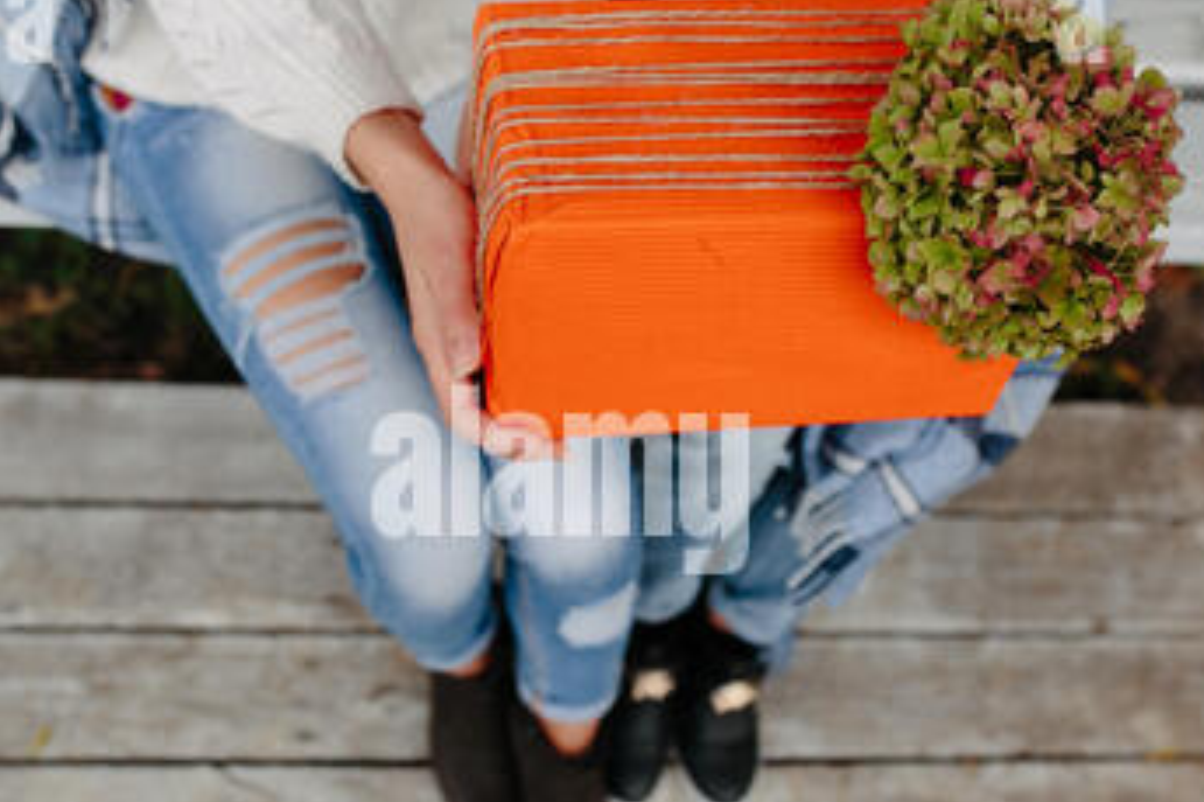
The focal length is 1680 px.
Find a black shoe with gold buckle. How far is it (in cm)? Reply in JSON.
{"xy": [722, 719], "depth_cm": 170.4}
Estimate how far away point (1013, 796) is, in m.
1.745
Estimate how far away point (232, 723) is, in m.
1.708
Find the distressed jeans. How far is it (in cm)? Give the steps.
Pixel: (386, 411)
Endpoints: (141, 103), (610, 698)
Apparent size = √((610 - 141)² + (698 - 103)²) = 758 px
Real size ≈ 62.3 cm
Depth = focal length · real size / apparent size = 1680 · 62.3 / 758 = 138.1 cm
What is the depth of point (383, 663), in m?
1.749
